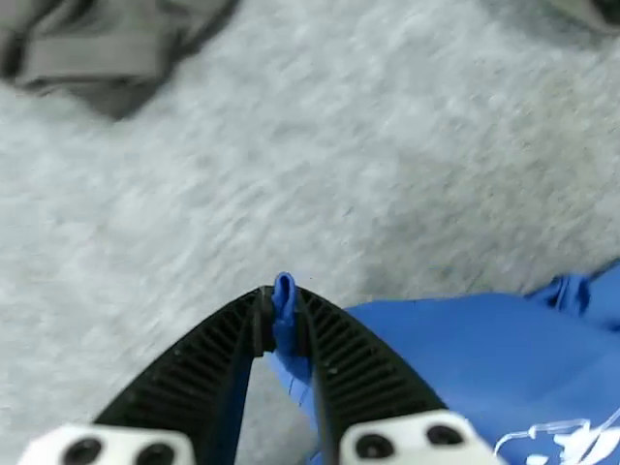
1. How far does the camera sit from pixel 604,158 in centimeters?
22
2. How far does the camera sit from pixel 579,201 in centimeters?
23
3. How far does the camera sit from pixel 263,280 in centimeters?
23
4. How far does the camera sit from pixel 236,354 in centimeters?
10
